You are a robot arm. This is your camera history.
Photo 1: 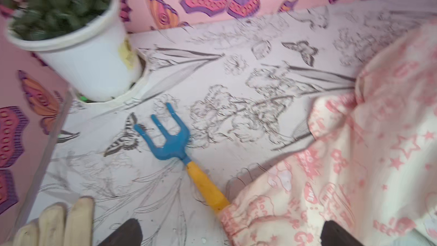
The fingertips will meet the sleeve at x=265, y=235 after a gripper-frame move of 0.038 m to the right, 0.116 m down and 0.076 m forward.
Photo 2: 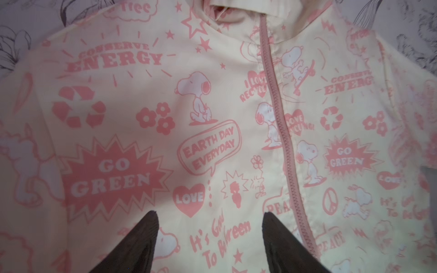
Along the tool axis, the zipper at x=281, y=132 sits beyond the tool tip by 0.095 m.
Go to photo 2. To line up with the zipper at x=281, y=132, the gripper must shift right.
